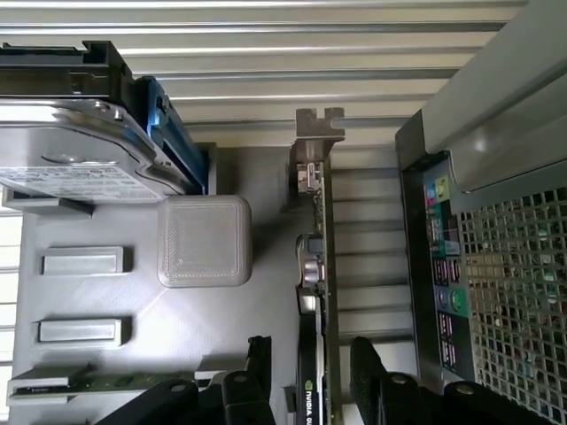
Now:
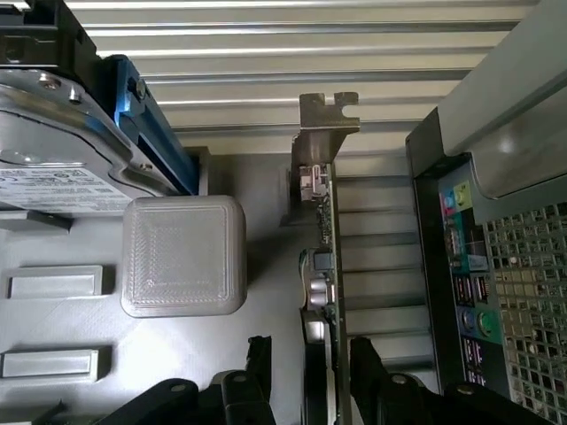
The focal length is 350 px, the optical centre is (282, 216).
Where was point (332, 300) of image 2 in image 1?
[322, 278]
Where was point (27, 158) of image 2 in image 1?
[71, 159]
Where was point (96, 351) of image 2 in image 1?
[119, 321]
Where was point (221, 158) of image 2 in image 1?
[227, 150]
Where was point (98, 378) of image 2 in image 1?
[121, 343]
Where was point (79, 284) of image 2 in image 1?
[102, 263]
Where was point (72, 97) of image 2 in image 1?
[116, 117]
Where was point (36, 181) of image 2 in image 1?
[73, 176]
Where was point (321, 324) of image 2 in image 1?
[313, 298]
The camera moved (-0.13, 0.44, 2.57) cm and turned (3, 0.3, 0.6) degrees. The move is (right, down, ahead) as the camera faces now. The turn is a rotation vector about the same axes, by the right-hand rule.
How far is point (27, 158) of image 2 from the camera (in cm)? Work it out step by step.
Match in image 1: (71, 159)
Lens distortion: small
Without the rotation = (71, 159) rotated by (-3, -0.3, -0.6) degrees = (69, 180)
Disparity in x = 69 - 27 = 42 px
Pixels from centre = 69 - 282 = -213 px
Depth = (focal length * move right - pixels from centre * move ahead) / disparity = (350 * (-0.13) - (-213) * 2.57) / 42 = (-45.5 - (-547.41)) / 42 = 501.91 / 42 = 12.0 cm
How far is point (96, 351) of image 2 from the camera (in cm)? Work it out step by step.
Match in image 1: (119, 321)
Lens distortion: small
Without the rotation = (119, 321) rotated by (-3, -0.3, -0.6) degrees = (115, 343)
Disparity in x = 115 - 96 = 19 px
Pixels from centre = 115 - 282 = -167 px
Depth = (focal length * move right - pixels from centre * move ahead) / disparity = (350 * (-0.13) - (-167) * 2.57) / 19 = (-45.5 - (-429.19)) / 19 = 383.69 / 19 = 20.2 cm
